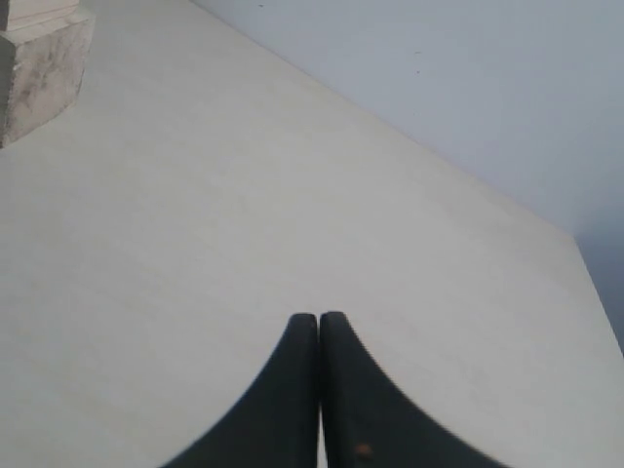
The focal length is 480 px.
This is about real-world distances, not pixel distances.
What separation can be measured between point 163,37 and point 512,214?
0.491 meters

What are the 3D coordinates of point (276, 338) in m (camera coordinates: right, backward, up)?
(-0.023, -0.319, -0.082)

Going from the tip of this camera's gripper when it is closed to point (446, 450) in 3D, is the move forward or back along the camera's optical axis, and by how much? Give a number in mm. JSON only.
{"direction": "back", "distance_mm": 57}

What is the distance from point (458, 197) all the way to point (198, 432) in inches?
17.81

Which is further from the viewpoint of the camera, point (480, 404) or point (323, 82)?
point (323, 82)

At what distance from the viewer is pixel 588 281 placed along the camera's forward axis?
63.5 centimetres

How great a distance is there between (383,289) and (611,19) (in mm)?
394

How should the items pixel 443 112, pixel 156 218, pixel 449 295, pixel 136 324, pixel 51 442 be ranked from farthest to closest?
pixel 443 112, pixel 449 295, pixel 156 218, pixel 136 324, pixel 51 442

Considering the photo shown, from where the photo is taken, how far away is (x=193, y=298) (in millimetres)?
308

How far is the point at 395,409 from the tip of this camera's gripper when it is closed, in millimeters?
46

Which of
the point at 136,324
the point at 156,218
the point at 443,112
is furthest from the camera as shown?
the point at 443,112

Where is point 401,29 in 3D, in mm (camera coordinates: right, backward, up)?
(106, -567, 218)

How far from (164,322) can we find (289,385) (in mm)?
223

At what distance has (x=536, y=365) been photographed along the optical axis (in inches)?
17.63

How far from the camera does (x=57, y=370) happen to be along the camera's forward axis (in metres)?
0.241

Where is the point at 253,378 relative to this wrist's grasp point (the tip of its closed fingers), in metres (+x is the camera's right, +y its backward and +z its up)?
(-0.036, -0.172, -0.065)

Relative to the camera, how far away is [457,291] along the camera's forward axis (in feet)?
1.525

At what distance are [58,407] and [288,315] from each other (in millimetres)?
150

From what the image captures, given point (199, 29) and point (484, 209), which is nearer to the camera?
point (199, 29)

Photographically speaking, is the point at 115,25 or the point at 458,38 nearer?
the point at 115,25

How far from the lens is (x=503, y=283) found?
1.704ft

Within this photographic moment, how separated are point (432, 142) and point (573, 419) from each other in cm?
36.6

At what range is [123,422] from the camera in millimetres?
240

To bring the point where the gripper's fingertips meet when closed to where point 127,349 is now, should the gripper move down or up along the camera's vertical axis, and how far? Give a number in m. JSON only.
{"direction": "down", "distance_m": 0.040}

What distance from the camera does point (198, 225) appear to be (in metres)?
0.353

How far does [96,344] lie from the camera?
25.9 cm

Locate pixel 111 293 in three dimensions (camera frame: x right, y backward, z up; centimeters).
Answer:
(-11.6, -28.3, -4.6)
